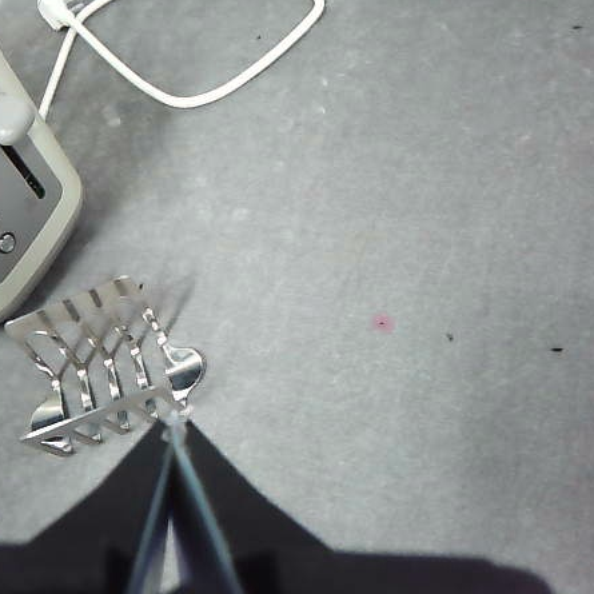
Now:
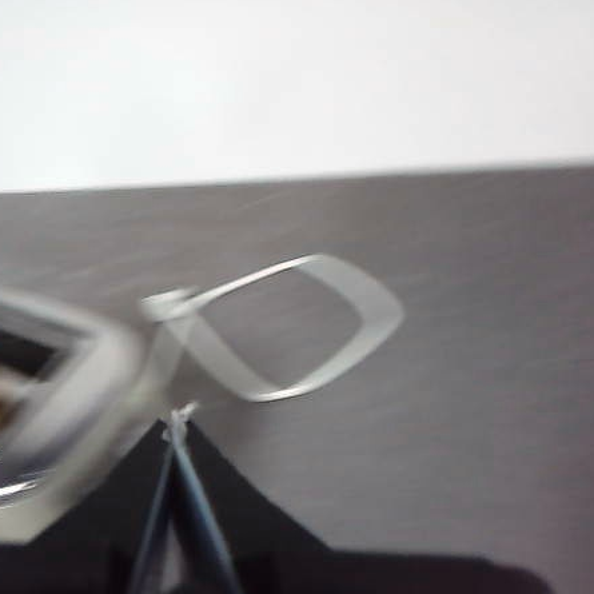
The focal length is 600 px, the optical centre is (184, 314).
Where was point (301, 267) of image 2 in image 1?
out of view
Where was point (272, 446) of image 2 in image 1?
[186, 162]
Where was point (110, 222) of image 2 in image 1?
out of view
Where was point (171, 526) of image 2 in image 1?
on the gripper
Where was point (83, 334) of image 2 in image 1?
out of view
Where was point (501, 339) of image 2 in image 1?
[468, 17]
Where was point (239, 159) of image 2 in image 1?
out of view
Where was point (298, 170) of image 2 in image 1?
out of view
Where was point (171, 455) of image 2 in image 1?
on the gripper
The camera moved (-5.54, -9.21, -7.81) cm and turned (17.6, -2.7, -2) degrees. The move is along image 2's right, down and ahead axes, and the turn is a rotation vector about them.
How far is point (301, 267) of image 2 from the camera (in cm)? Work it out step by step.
In image 1: out of view, so can't triangulate
Estimated depth ≈ 70.4 cm
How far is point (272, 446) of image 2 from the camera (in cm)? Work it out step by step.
In image 1: (186, 162)
Lens distortion: small
Without the rotation = (186, 162) rotated by (-17.6, 2.7, 2) degrees = (216, 350)
Parallax in y = 350 − 446 = -96 px
Pixels from centre = 350 − 314 = 36 px
Depth = (focal length × move down − pixels from centre × move ahead) / parallax = (600 × (-9.21) − 36 × (-7.81)) / (-96) = (-5526 − (-281.16)) / (-96) = -5244.84 / (-96) = 54.6 cm
